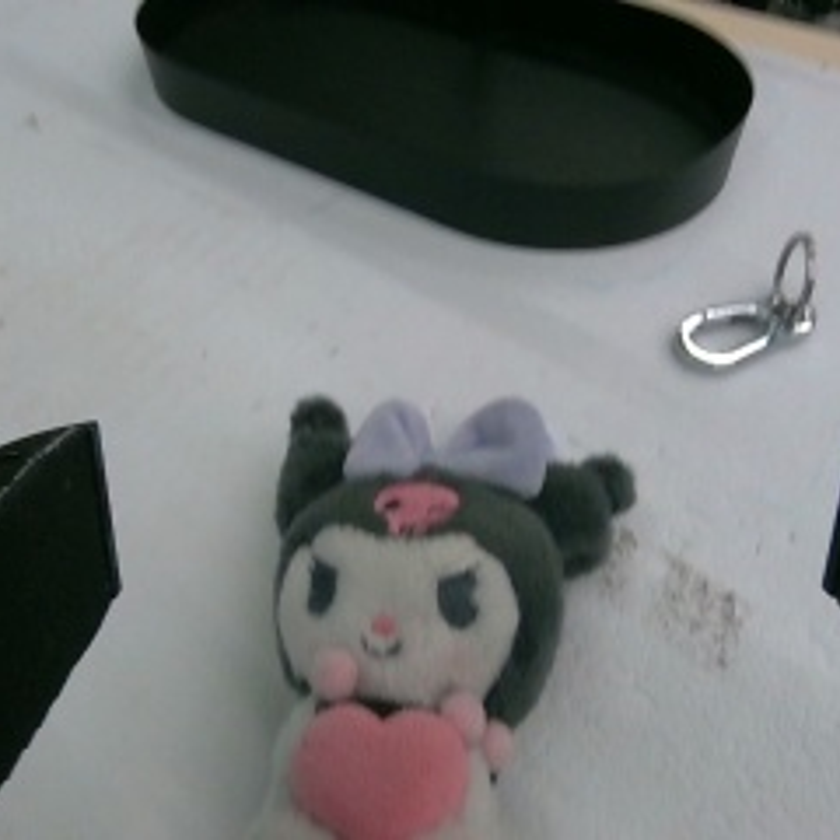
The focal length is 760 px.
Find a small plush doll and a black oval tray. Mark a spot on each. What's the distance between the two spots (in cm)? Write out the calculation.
Small plush doll: pixel (435, 533), depth ≈ 15.4 cm
Black oval tray: pixel (533, 117), depth ≈ 34.6 cm
Difference in the image plane ≈ 17.0 cm
Depth difference = 34.6 - 15.4 = 19.2 cm
Distance = √(difference in the image plane² + depth difference²) = √(17.0² + 19.2²) = 25.6 cm
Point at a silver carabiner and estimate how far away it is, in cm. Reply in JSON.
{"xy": [782, 316], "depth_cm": 25.2}
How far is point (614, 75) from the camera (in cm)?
36.2
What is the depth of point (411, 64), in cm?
38.2
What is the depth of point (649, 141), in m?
0.33
